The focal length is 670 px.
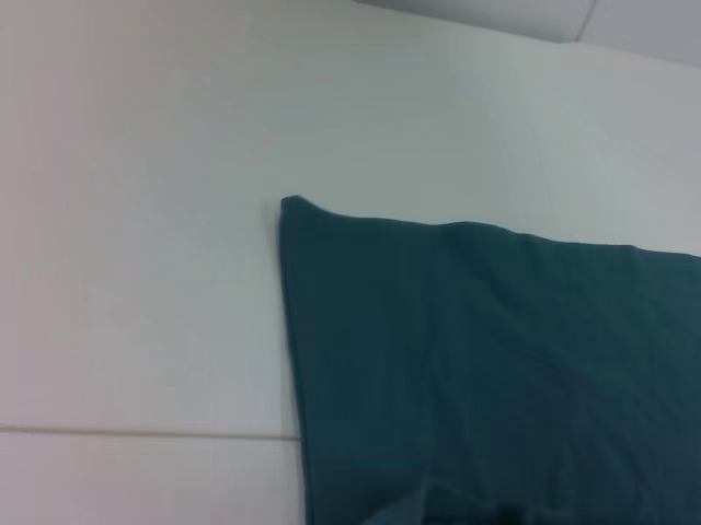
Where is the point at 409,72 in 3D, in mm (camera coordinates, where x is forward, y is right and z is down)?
(636, 62, -185)

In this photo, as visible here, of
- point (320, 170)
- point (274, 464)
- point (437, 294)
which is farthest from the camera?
point (320, 170)

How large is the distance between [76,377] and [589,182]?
1.421 feet

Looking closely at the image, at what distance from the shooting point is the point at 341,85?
0.58m

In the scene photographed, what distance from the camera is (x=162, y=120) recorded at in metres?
0.47

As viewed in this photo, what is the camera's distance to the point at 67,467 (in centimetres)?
27.1

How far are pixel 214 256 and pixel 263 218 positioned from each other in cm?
5.0

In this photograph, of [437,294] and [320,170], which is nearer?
[437,294]

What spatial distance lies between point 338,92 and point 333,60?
0.199 ft

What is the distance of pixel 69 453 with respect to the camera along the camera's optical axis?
0.905 ft

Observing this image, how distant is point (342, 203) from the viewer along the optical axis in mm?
451

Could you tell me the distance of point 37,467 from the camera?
268mm

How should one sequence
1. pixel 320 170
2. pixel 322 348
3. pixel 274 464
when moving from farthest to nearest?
pixel 320 170 → pixel 322 348 → pixel 274 464

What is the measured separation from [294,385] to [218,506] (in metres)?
0.07

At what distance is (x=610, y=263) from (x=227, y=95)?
311 millimetres

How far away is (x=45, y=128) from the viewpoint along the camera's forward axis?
1.417 feet

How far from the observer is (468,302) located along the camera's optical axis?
40.4cm

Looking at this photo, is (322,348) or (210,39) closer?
(322,348)

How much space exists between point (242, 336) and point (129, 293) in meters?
0.06

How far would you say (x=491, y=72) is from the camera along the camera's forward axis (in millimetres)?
686

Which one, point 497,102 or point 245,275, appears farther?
point 497,102

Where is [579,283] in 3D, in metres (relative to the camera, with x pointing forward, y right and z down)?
(0.447, 0.157, 0.011)

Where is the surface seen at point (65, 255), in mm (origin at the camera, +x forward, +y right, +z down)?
(355, -147, -6)
